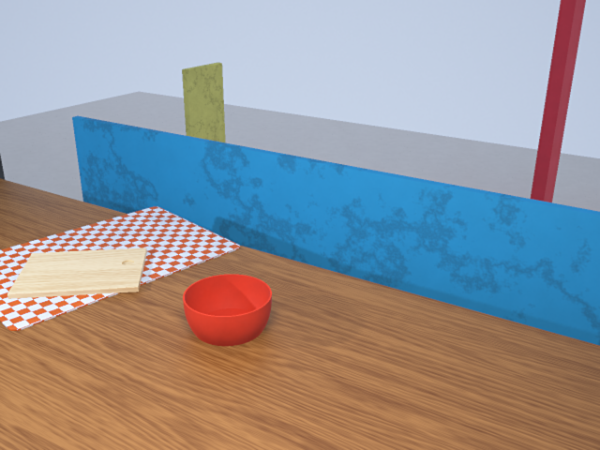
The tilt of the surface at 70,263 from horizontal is 0°.
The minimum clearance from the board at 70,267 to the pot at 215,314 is 0.13 m.
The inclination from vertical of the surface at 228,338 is 19°.
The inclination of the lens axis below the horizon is 23°.
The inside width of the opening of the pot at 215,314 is 0.13 m.
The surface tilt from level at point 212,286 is 86°.
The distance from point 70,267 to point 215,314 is 0.31 m.
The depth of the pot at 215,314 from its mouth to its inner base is 0.05 m.
